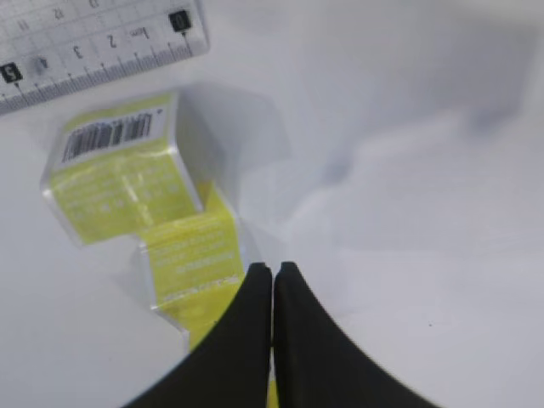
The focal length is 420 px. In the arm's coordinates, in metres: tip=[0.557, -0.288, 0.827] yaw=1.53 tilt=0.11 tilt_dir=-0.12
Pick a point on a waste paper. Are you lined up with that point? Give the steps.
Waste paper: pixel (144, 212)
Where the gripper would land: (269, 214)
Error right in the picture ≈ -0.034 m
Error up in the picture ≈ 0.021 m
Picture right, in the arm's axes = (cos(yaw), sin(yaw)) = (cos(1.53), sin(1.53)) = (0.041, 0.999)
Picture up, in the arm's axes = (-sin(yaw), cos(yaw)) = (-0.999, 0.041)
Move = error right × picture right + error up × picture up = -0.034 × (0.041, 0.999) + 0.021 × (-0.999, 0.041) = (-0.022, -0.033) m
Goal = tip + move = (0.557, -0.288) + (-0.022, -0.033) = (0.535, -0.321) m
Distance to move = √((-0.022)² + (-0.033)²) = 0.040 m
Lined up (within 0.02 m)? 0.040 ≥ 0.02, so no
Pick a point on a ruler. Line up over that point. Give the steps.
Ruler: pixel (93, 46)
Where the gripper would land: (269, 214)
Error right in the picture ≈ -0.050 m
Error up in the picture ≈ 0.056 m
Picture right, in the arm's axes = (cos(yaw), sin(yaw)) = (cos(1.53), sin(1.53)) = (0.041, 0.999)
Picture up, in the arm's axes = (-sin(yaw), cos(yaw)) = (-0.999, 0.041)
Move = error right × picture right + error up × picture up = -0.050 × (0.041, 0.999) + 0.056 × (-0.999, 0.041) = (-0.058, -0.048) m
Goal = tip + move = (0.557, -0.288) + (-0.058, -0.048) = (0.499, -0.336) m
Distance to move = √((-0.058)² + (-0.048)²) = 0.075 m
Lined up before moving (within 0.02 m)? 0.075 ≥ 0.02, so no
